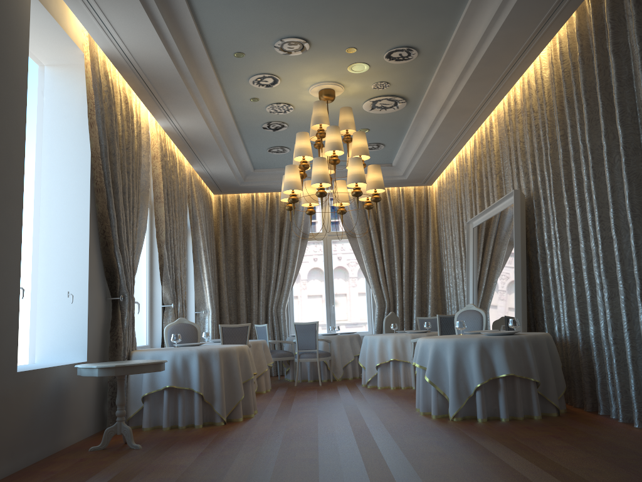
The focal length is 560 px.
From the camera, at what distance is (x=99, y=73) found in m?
6.15

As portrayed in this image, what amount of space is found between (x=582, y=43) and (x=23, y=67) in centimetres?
538

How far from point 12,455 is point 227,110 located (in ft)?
18.0

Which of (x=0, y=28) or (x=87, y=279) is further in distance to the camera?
(x=87, y=279)

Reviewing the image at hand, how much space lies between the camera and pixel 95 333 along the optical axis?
19.8 feet

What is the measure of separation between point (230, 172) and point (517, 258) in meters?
5.96

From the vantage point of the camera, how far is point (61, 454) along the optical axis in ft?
16.2

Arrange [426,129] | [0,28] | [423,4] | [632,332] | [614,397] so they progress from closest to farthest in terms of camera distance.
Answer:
[0,28] < [632,332] < [614,397] < [423,4] < [426,129]

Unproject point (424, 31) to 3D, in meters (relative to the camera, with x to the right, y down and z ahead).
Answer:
(1.20, -2.42, 6.40)

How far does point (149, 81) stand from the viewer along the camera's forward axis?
267 inches

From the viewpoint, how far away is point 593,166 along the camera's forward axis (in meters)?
5.58

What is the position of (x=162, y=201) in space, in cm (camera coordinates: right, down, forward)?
(-239, -59, 836)

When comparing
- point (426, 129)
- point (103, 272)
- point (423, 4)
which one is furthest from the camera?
point (426, 129)

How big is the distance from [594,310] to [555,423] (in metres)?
1.28

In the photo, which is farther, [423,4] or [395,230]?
[395,230]

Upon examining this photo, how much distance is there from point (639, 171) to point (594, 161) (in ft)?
2.21

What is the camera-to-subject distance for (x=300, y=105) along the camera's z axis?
840cm

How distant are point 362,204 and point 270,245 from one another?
2281mm

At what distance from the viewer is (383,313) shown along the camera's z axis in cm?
1212

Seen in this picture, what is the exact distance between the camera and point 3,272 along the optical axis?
4.29 meters

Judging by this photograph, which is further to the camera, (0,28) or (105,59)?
(105,59)

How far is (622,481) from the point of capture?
3390mm

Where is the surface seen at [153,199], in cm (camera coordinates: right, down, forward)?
(-254, -62, 846)
